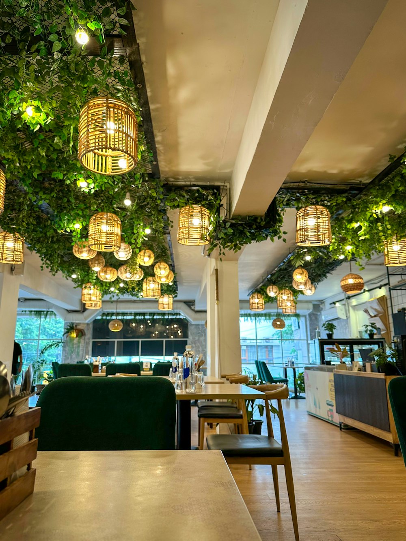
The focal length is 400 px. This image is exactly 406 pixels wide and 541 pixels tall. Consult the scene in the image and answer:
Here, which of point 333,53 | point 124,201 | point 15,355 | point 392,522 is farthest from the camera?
point 15,355

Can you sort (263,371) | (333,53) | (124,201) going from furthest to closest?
(263,371) > (124,201) > (333,53)

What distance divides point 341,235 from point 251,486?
3.42m

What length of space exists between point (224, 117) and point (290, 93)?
1273 millimetres

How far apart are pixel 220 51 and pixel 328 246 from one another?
4.25 meters

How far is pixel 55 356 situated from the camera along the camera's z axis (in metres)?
15.6

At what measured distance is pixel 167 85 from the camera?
3.30m

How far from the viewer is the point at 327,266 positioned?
9.12 m

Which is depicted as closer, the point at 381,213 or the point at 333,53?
the point at 333,53

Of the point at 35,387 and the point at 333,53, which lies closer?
the point at 333,53

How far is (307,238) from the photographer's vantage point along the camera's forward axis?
14.1ft

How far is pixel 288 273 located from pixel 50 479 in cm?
946

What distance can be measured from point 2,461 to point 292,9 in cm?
248

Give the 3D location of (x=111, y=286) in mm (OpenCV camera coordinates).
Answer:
(-2130, 381, 9289)

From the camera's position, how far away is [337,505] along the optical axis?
9.76 feet

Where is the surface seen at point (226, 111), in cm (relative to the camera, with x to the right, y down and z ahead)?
(21, -146, 367)

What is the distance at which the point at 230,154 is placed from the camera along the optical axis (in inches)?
176

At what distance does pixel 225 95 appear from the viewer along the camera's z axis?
11.3 ft

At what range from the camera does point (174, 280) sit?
10836 mm

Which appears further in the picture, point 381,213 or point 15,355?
point 15,355

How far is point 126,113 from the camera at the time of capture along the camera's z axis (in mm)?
2432

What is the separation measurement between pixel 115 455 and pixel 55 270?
686 centimetres

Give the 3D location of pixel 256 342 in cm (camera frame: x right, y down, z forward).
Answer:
(214, 285, 1596)
